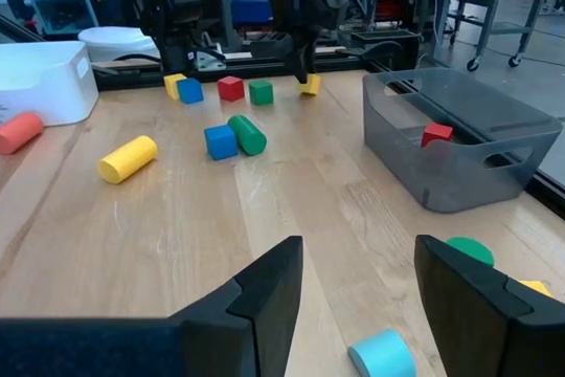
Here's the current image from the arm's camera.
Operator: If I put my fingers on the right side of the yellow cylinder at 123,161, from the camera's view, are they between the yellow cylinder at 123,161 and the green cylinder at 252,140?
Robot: Yes.
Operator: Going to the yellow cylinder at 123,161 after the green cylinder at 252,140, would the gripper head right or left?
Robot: Left.
